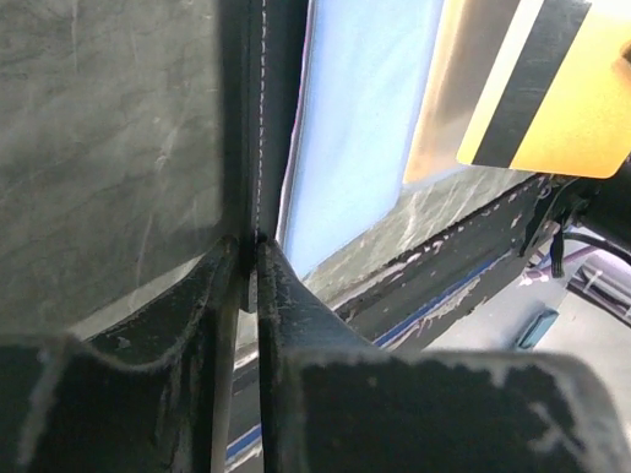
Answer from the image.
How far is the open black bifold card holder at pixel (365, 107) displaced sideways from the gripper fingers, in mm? 33 millimetres to the right
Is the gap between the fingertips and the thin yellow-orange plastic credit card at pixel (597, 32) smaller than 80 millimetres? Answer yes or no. No
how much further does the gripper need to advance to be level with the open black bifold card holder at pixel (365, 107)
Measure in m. About 0.033 metres
